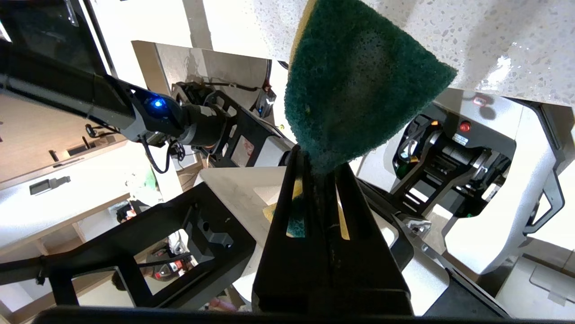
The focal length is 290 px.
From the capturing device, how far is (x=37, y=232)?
2635mm

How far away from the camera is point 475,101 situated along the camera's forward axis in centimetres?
77.4

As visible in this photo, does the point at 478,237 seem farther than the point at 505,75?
Yes

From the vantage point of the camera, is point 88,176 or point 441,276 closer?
point 441,276

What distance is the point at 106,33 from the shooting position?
1.098 metres

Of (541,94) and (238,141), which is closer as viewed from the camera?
(541,94)

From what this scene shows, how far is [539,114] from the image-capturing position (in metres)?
0.681

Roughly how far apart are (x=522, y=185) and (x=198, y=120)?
84.5 centimetres

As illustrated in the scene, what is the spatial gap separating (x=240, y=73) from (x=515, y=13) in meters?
1.955

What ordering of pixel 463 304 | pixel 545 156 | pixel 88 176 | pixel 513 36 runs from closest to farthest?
pixel 513 36 < pixel 463 304 < pixel 545 156 < pixel 88 176

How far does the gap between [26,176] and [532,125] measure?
11.183ft

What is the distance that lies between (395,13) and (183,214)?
0.272 meters

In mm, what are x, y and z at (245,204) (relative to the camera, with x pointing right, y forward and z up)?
(-42, 290, -44)

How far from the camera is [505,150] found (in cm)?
77.9

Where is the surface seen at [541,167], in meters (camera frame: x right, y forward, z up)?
(0.652, 0.736, -0.018)

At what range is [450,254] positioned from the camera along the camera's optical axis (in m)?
1.015

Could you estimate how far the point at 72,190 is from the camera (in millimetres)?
2745

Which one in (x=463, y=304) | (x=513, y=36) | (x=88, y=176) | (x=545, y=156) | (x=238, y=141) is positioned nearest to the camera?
(x=513, y=36)

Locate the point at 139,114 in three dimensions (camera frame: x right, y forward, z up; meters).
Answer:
(-0.230, 0.455, 0.072)

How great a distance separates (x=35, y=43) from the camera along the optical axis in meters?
1.008

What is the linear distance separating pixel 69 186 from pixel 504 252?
329.0 centimetres

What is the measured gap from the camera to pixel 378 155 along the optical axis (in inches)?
43.59

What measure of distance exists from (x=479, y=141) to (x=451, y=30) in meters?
0.707
